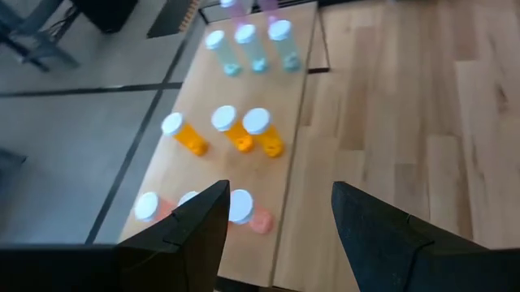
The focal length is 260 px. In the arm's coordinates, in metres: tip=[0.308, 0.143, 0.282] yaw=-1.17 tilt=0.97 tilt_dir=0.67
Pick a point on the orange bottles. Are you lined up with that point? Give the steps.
Orange bottles: pixel (236, 130)
Where the gripper would land if it went straight down: (350, 276)
Gap right in the picture: about -0.079 m
Gap up in the picture: about 0.124 m
Picture right, in the arm's axes = (cos(yaw), sin(yaw)) = (cos(-1.17), sin(-1.17)) = (0.390, -0.921)
Picture up, in the arm's axes = (-sin(yaw), cos(yaw)) = (0.921, 0.390)
Move = gap right * picture right + gap up * picture up = -0.079 * (0.390, -0.921) + 0.124 * (0.921, 0.390) = (0.083, 0.121) m
New position = tip + move = (0.308, 0.143) + (0.083, 0.121) = (0.391, 0.264) m
Length of the move = sqrt(0.083^2 + 0.121^2) = 0.147 m
Lined up (within 0.02 m)? 0.147 >= 0.02, so no
